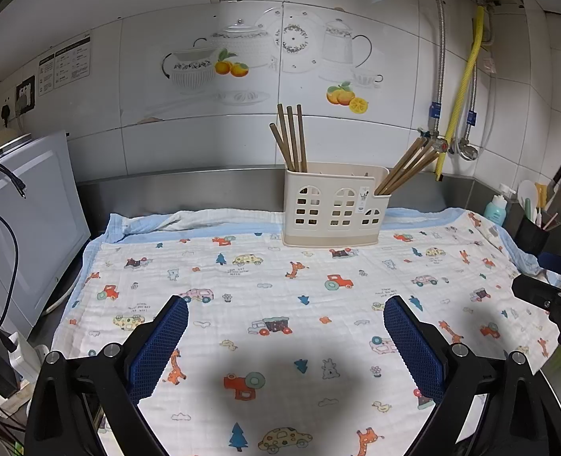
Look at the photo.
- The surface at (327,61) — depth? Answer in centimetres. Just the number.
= 40.7
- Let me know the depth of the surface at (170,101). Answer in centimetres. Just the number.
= 39.9
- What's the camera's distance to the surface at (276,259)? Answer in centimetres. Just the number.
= 41.5
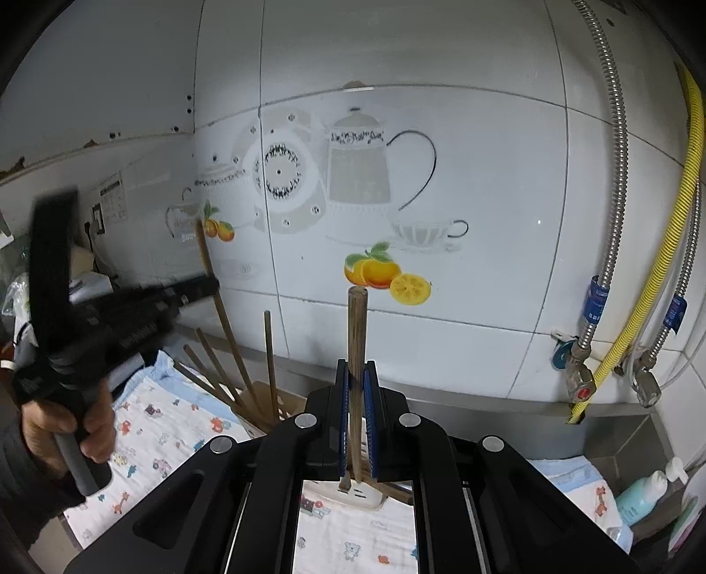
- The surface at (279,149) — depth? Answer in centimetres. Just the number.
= 26.8
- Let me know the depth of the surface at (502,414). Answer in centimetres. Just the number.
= 30.0
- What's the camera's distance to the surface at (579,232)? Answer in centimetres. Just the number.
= 19.8
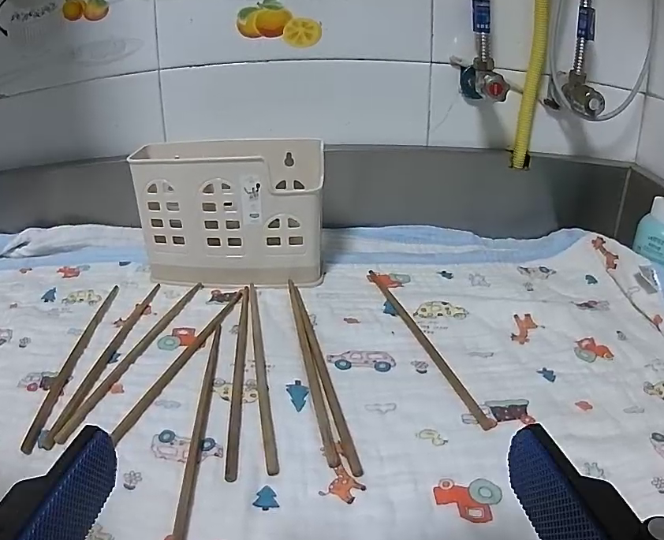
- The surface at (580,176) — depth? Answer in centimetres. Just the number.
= 59.6
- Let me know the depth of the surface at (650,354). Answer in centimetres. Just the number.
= 40.0
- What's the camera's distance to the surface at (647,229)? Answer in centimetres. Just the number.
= 48.2
